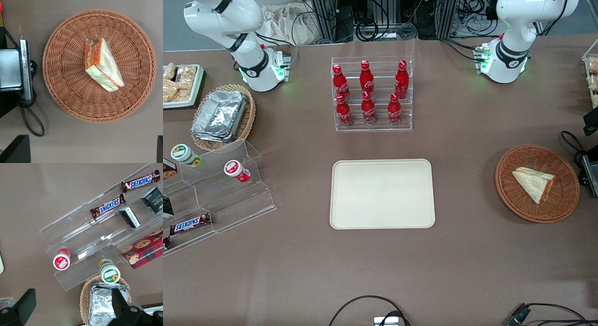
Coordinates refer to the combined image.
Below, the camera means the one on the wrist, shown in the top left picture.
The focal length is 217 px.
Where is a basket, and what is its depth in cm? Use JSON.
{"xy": [65, 94], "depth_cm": 59.4}
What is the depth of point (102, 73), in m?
0.50
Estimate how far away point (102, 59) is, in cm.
48.7
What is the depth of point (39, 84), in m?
0.62
